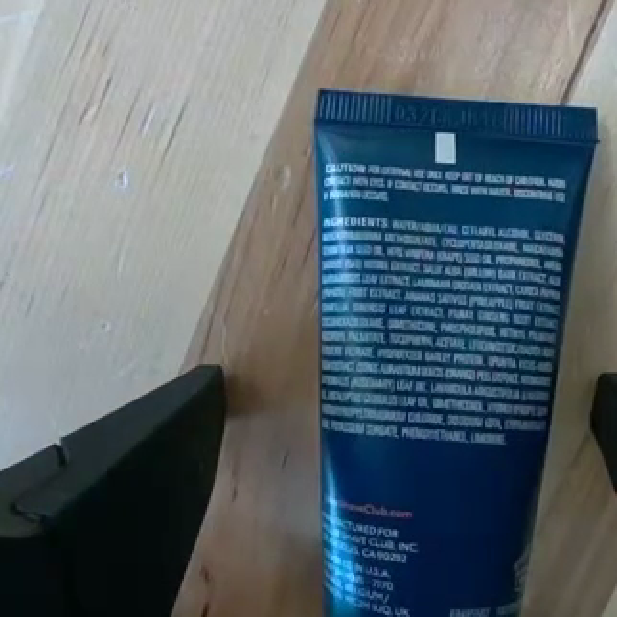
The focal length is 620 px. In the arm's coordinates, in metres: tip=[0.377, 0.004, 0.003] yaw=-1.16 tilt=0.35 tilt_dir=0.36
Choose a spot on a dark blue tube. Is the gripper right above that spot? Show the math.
Dark blue tube: pixel (451, 315)
Where the gripper would land: (413, 408)
Gap right in the image ≈ 0.004 m
Gap up in the image ≈ 0.017 m
Image right, in the arm's axes = (cos(yaw), sin(yaw)) = (cos(-1.16), sin(-1.16)) = (0.399, -0.917)
Image up, in the arm's axes = (-sin(yaw), cos(yaw)) = (0.917, 0.399)
Move = gap right * image right + gap up * image up = 0.004 * (0.399, -0.917) + 0.017 * (0.917, 0.399) = (0.017, 0.003) m
Goal = tip + move = (0.377, 0.004) + (0.017, 0.003) = (0.394, 0.007) m
Length of the move = sqrt(0.017^2 + 0.003^2) = 0.017 m
Lined up (within 0.02 m)? 0.017 < 0.02, so yes
